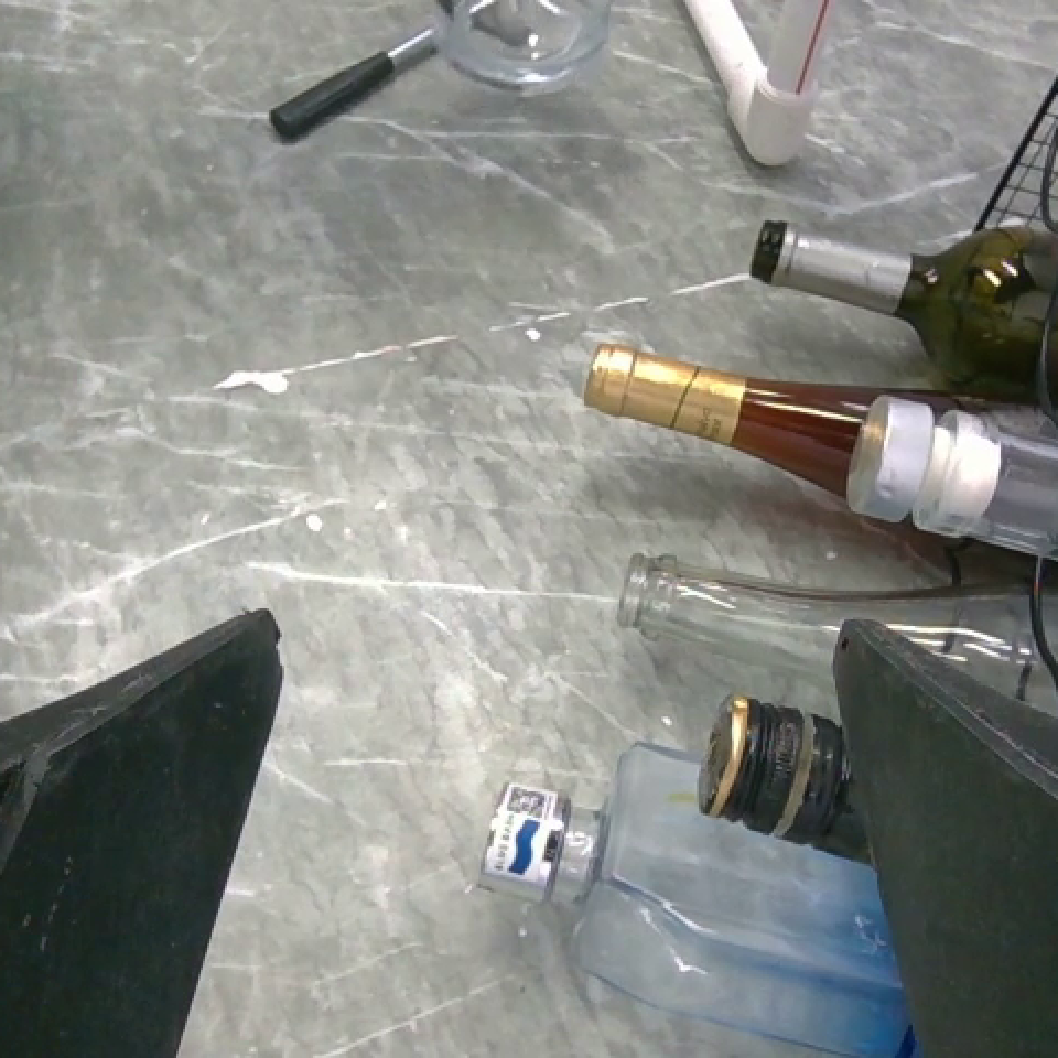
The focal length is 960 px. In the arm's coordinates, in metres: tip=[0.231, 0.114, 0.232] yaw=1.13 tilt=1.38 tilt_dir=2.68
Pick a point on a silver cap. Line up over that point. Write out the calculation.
Silver cap: at (534, 810)
Where the gripper would land: (534, 845)
Gap right in the image ≈ 0.000 m
Gap up in the image ≈ 0.011 m
Image right, in the arm's axes = (cos(yaw), sin(yaw)) = (cos(1.13), sin(1.13)) = (0.427, 0.904)
Image up, in the arm's axes = (-sin(yaw), cos(yaw)) = (-0.904, 0.427)
Move = gap right · image right + gap up · image up = 0.000 · (0.427, 0.904) + 0.011 · (-0.904, 0.427) = (-0.010, 0.005) m
Target = tip + move = (0.231, 0.114) + (-0.010, 0.005) = (0.221, 0.119) m
Distance to move = √((-0.010)² + 0.005²) = 0.011 m
Lined up before the move (within 0.02 m)? 0.011 < 0.02, so yes
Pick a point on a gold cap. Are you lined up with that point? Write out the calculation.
Gold cap: at (644, 386)
Where the gripper would land: (534, 845)
Gap right in the image ≈ 0.039 m
Gap up in the image ≈ 0.181 m
Image right, in the arm's axes = (cos(yaw), sin(yaw)) = (cos(1.13), sin(1.13)) = (0.427, 0.904)
Image up, in the arm's axes = (-sin(yaw), cos(yaw)) = (-0.904, 0.427)
Move = gap right · image right + gap up · image up = 0.039 · (0.427, 0.904) + 0.181 · (-0.904, 0.427) = (-0.147, 0.113) m
Target = tip + move = (0.231, 0.114) + (-0.147, 0.113) = (0.084, 0.227) m
Distance to move = √((-0.147)² + 0.113²) = 0.185 m
Lined up (within 0.02 m)? 0.185 ≥ 0.02, so no
